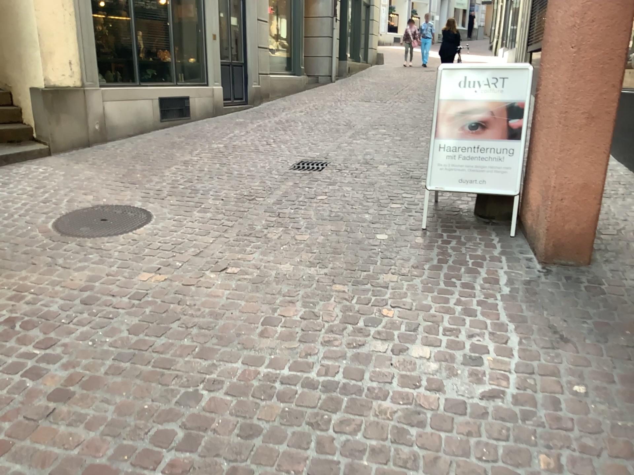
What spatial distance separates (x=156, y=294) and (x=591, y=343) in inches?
89.1

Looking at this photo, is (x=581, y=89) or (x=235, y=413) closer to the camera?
(x=235, y=413)

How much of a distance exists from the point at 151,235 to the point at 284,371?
1.98 m

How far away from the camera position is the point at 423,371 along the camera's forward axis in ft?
7.40

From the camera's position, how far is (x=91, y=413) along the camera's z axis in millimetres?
2062

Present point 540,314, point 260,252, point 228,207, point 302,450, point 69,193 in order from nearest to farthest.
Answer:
point 302,450, point 540,314, point 260,252, point 228,207, point 69,193

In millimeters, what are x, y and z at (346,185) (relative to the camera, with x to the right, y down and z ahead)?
(326, -487, 4895)

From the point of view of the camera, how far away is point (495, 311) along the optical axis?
2695 mm

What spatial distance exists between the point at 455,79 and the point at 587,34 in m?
0.95

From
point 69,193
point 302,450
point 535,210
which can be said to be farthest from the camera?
point 69,193

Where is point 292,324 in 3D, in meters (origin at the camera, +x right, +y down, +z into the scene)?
(-0.10, 0.44, 2.66)

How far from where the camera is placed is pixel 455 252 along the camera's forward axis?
11.2ft

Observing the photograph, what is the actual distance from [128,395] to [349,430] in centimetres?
92

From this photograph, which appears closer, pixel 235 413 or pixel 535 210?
pixel 235 413

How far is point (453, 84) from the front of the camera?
368cm

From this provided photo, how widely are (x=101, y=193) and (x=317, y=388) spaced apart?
3.40 meters

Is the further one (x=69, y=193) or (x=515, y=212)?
(x=69, y=193)

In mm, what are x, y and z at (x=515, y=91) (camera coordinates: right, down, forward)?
(1374, -989, 3547)

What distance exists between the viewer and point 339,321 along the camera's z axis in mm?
2660

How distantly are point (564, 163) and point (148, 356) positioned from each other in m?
2.49

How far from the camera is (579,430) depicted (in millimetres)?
1909

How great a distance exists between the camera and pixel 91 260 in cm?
344

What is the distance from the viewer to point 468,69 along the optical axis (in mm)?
3680
